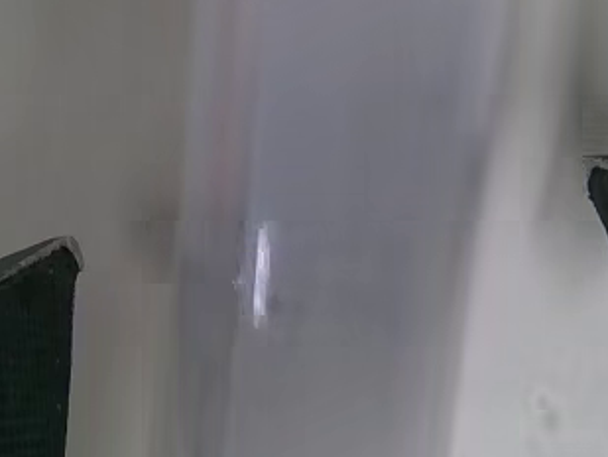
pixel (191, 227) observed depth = 96 mm
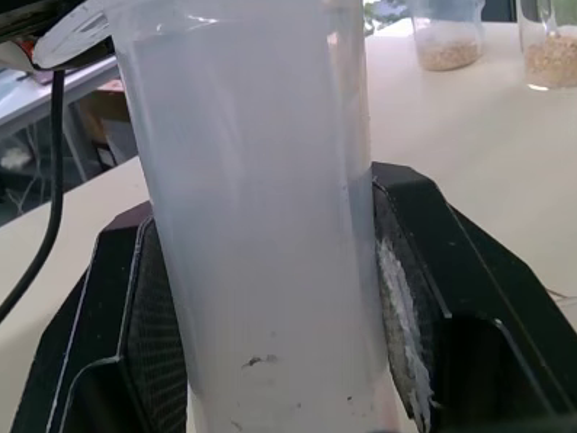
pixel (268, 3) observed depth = 68 mm
